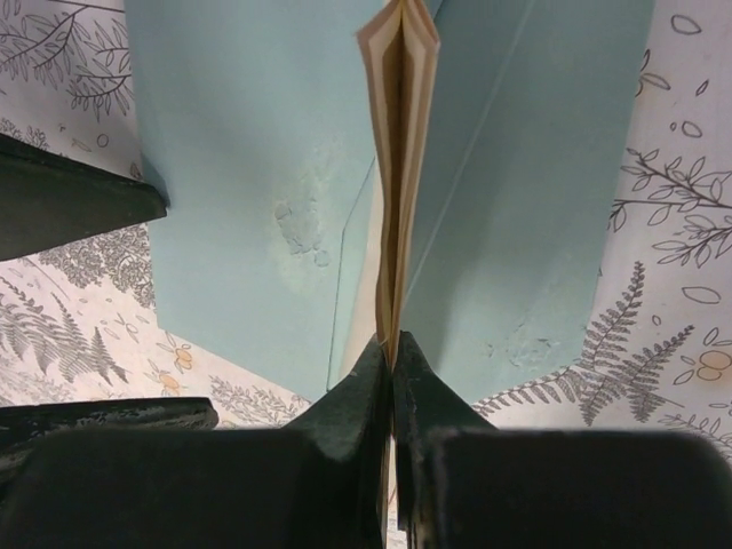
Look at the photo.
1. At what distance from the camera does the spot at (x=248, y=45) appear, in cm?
About 14.3 centimeters.
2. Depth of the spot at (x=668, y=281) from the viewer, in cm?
About 13.7 centimeters.
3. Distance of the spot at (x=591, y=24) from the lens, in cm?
About 10.8 centimeters.
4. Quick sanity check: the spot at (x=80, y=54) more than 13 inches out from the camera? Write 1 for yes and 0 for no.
0
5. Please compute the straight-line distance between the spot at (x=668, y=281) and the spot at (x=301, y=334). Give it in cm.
About 14.2 centimeters.
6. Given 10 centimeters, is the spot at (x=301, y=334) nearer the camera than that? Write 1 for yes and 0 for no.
0
